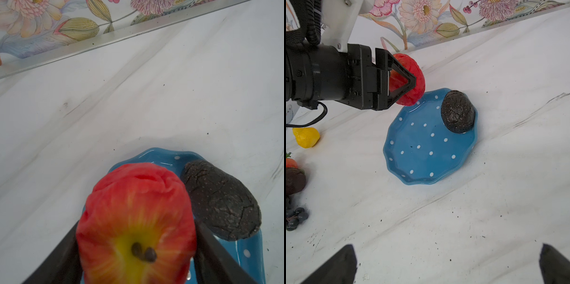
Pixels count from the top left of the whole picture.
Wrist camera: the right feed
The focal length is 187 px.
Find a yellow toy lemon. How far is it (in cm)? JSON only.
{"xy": [306, 137], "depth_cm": 49.0}
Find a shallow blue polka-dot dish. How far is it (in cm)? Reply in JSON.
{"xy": [417, 154], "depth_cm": 36.0}
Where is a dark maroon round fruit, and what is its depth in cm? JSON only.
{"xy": [289, 181], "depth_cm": 42.7}
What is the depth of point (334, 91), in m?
0.210
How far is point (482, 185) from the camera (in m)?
0.297
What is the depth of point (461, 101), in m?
0.304
